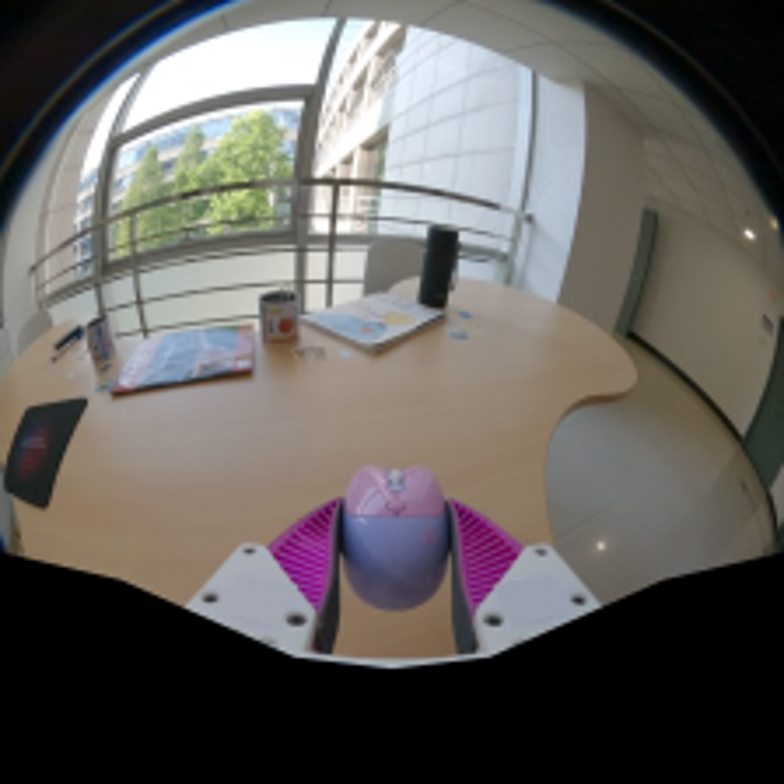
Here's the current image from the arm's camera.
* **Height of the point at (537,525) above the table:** 0.00 metres
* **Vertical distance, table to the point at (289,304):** 0.08 metres
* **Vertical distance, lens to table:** 0.25 metres
